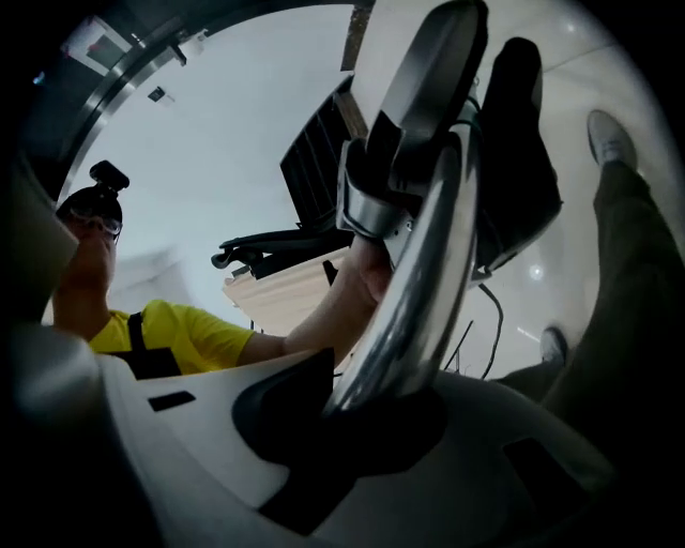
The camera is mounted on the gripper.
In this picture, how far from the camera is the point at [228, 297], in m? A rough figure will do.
1.32
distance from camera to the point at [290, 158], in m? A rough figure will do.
1.49
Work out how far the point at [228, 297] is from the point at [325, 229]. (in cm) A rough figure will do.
132
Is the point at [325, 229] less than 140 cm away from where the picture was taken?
yes
